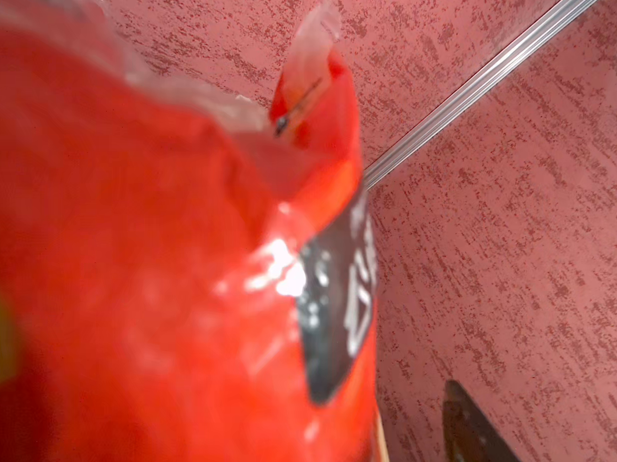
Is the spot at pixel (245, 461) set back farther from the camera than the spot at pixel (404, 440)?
no
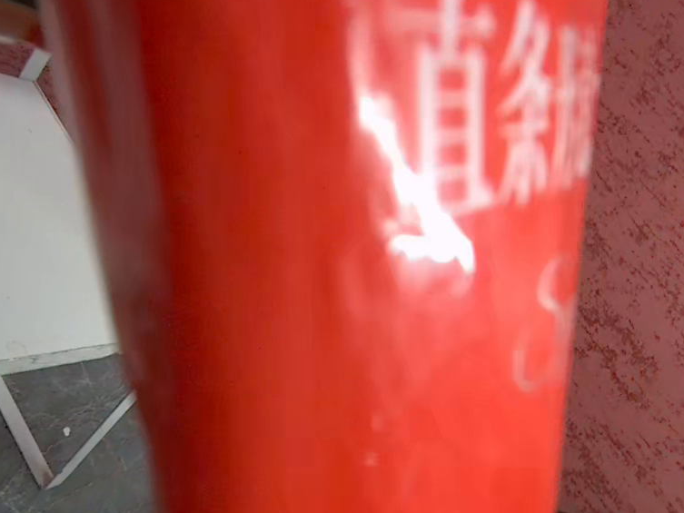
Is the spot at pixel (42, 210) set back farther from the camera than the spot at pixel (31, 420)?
no
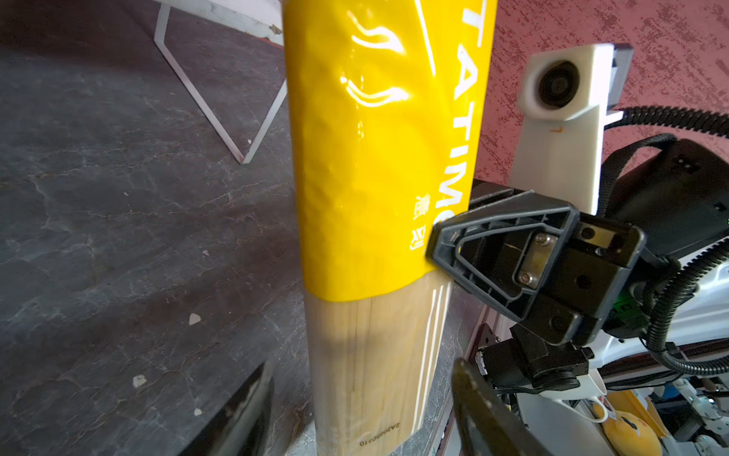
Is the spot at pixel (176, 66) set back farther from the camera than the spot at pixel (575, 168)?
yes
